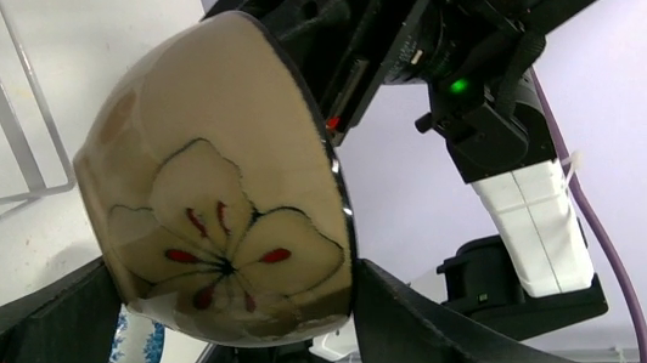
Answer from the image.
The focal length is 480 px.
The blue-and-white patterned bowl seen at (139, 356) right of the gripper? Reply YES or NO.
NO
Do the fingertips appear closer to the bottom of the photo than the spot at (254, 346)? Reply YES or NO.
NO.
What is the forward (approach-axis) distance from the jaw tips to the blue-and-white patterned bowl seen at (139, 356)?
Looks like 102 mm.
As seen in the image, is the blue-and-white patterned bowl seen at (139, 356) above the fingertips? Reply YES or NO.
NO.
